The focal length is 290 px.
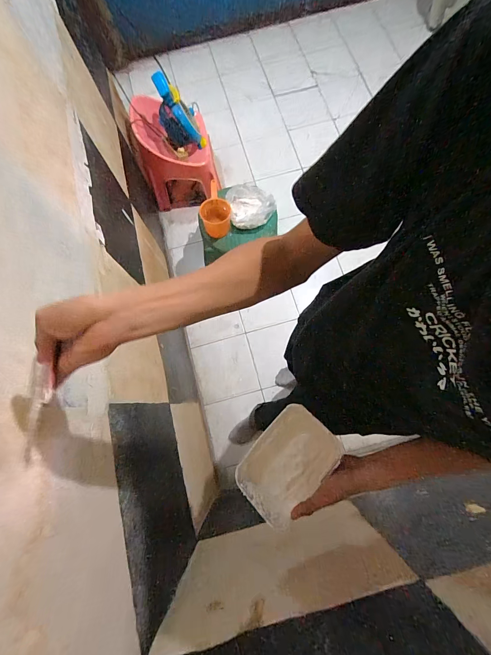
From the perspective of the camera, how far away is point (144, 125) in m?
1.283

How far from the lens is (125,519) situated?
513 mm

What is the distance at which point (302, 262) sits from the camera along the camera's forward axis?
39.3 cm

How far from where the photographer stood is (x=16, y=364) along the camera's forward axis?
35.5 centimetres

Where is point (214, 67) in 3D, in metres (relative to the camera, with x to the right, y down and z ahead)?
(-0.194, -1.628, 1.810)

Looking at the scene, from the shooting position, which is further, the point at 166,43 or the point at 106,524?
the point at 166,43

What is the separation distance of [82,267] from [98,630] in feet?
1.903

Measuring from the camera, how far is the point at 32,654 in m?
0.282

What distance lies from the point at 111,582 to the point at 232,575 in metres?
0.288

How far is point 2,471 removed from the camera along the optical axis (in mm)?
300

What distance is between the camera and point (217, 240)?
1.307m

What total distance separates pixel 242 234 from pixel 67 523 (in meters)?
1.210

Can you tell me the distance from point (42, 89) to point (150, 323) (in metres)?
0.687

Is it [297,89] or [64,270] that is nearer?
[64,270]

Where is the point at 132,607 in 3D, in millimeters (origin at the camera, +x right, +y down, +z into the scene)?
(-179, 442, 456)

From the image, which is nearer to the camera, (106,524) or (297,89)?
(106,524)

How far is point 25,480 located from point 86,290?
35.2 cm

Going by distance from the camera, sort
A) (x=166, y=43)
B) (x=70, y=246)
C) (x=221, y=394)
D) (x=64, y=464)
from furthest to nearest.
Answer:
(x=166, y=43) > (x=221, y=394) > (x=70, y=246) > (x=64, y=464)

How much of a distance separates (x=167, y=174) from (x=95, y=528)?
1436mm

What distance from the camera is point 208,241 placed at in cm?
129.5

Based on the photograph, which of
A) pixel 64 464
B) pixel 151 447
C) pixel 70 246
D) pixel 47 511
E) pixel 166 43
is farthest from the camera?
pixel 166 43

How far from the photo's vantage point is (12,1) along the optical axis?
56.7 cm

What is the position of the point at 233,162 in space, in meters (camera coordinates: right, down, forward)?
(-0.075, -0.992, 1.740)
